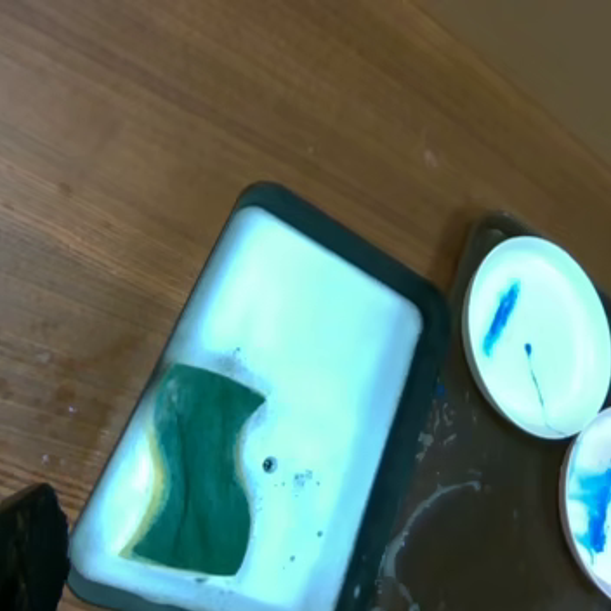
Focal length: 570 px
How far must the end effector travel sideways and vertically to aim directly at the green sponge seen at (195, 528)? left 9.3 centimetres, then down 19.7 centimetres
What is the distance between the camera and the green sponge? 34.3 centimetres
